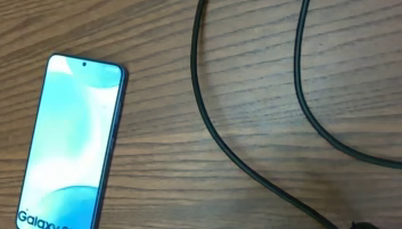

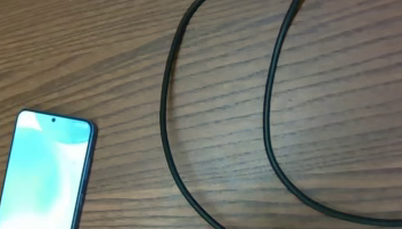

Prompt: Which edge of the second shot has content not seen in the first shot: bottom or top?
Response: top

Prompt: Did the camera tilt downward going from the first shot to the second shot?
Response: no

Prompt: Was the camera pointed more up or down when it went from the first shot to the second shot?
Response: up

